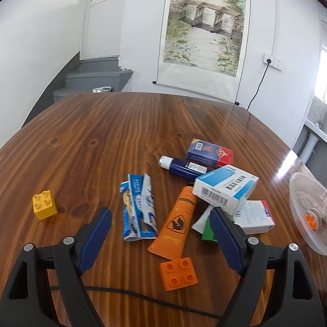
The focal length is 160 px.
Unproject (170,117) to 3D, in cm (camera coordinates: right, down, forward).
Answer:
(2.3, -14.1, 45.8)

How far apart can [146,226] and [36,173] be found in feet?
0.752

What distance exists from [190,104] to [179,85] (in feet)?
2.511

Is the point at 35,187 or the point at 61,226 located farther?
the point at 35,187

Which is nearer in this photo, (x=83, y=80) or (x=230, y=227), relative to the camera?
(x=230, y=227)

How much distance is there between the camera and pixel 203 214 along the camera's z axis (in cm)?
19.0

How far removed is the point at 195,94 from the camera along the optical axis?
1.222 m

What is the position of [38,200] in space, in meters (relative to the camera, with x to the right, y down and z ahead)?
(-0.171, 0.049, 0.156)

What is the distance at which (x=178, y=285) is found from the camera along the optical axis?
11.0cm

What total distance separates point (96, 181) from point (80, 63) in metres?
2.140

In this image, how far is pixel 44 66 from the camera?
1052 mm

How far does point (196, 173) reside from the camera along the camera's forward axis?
241 millimetres

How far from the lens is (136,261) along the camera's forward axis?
0.142m

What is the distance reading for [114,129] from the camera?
363mm

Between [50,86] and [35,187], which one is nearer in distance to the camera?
[35,187]

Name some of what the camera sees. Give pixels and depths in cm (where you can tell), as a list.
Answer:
- bowl (295,196)
- orange brick (178,274): 12.0 cm
- black cable (146,297)
- crumpled blue-white packet (139,208): 17.0 cm
- wooden table (111,130): 35.6 cm
- orange tube (177,223): 17.0 cm

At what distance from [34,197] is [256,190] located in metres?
0.369

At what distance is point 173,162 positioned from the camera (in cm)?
25.3
